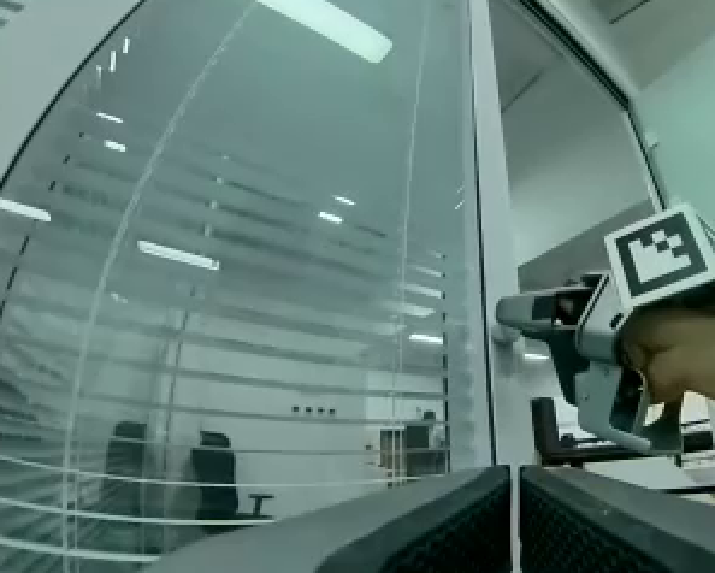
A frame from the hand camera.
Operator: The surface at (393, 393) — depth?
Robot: 29.7 cm
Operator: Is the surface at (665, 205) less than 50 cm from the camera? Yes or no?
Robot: no
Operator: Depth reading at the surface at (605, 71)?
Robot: 105.0 cm
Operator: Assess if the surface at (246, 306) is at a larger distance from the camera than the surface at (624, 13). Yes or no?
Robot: no
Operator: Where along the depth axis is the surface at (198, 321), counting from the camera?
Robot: 26.2 cm
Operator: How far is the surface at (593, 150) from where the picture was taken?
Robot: 195.1 cm
